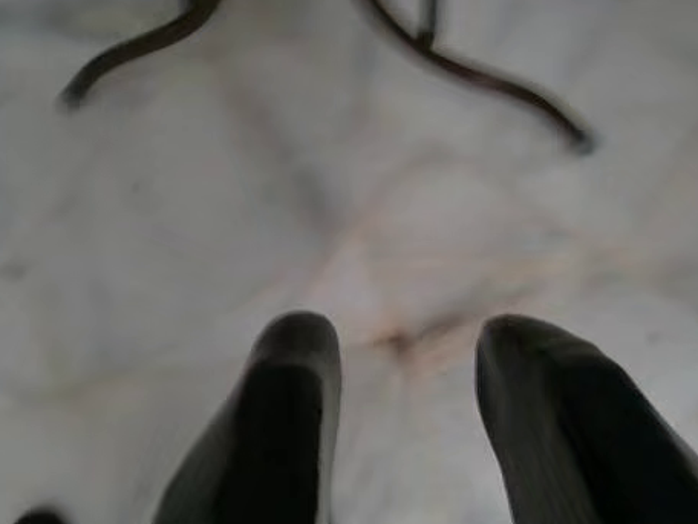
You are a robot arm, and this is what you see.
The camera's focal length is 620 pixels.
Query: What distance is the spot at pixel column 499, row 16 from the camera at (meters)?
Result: 0.843
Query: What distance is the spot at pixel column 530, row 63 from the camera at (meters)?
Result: 0.825
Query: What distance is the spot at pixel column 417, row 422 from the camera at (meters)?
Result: 0.653
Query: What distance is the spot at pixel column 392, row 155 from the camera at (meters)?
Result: 0.785
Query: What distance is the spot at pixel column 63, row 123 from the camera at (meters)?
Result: 0.815
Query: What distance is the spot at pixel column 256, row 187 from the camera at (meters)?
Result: 0.785
